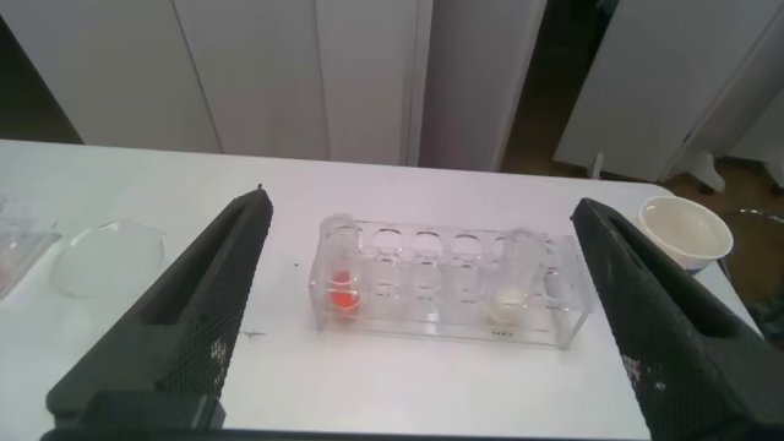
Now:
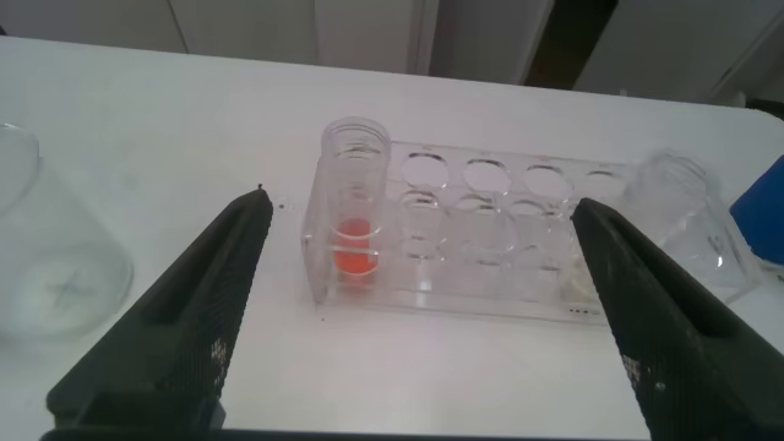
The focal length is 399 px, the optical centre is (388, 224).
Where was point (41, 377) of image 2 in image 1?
hidden
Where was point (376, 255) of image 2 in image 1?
[356, 294]
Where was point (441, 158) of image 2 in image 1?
[399, 232]
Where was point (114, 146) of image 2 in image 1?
[182, 224]
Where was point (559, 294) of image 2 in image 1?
[482, 320]
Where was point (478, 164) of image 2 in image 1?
[423, 235]
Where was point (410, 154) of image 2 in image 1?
[380, 230]
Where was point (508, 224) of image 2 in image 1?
[442, 273]
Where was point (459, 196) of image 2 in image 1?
[409, 256]
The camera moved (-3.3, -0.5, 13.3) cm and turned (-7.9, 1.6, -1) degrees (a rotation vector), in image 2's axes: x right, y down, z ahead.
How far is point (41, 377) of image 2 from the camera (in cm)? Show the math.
Same point in image 1: hidden, so can't triangulate
Depth by eye: about 21.5 cm
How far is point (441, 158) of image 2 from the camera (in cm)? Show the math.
Same point in image 1: (399, 232)
Lens distortion: small
Corrected for the turn = (399, 232) rotated by (7.9, -1.6, 1) degrees = (388, 177)
Disparity in x = 388 - 441 = -53 px
Pixels from centre = 388 - 388 = 0 px
Depth = (focal length * move right - pixels from centre * move ahead) / disparity = (399 * (-3.3) - 0 * 13.3) / (-53) = (-1316.7 - 0) / (-53) = -1316.7 / (-53) = 24.8 cm
